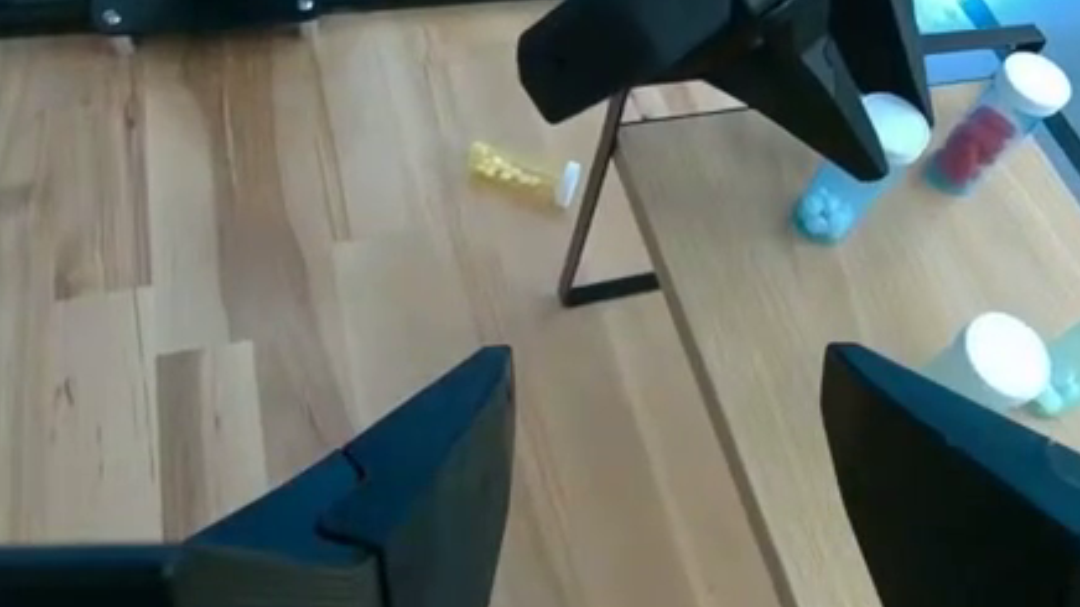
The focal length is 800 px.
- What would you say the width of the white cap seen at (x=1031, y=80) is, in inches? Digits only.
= 1.1
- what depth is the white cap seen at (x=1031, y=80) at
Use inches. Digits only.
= 11.6
